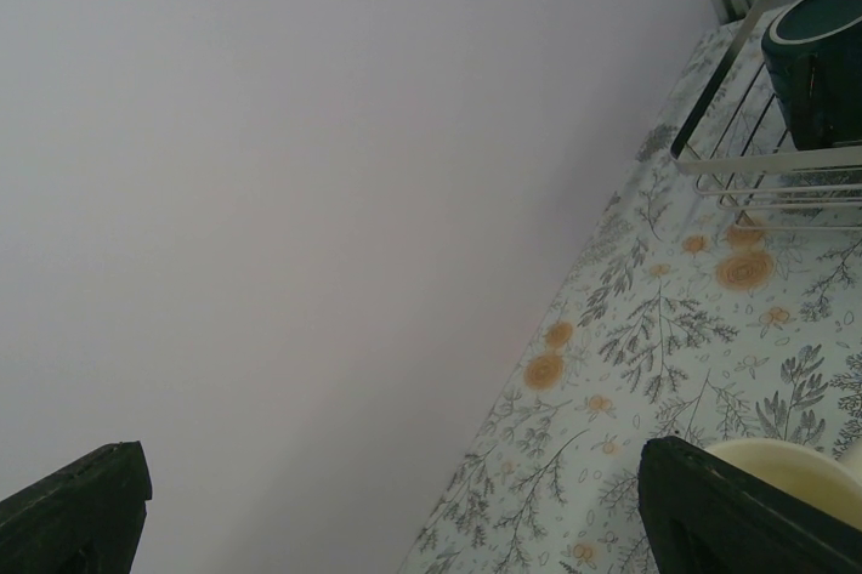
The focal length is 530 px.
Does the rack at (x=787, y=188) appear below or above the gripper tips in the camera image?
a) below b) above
b
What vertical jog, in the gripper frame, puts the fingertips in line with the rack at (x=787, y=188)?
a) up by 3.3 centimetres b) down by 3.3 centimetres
b
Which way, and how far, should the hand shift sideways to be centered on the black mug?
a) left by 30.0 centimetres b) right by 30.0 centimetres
b
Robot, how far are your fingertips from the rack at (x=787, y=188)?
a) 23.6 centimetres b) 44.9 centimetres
b
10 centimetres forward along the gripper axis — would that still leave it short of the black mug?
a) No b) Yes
b
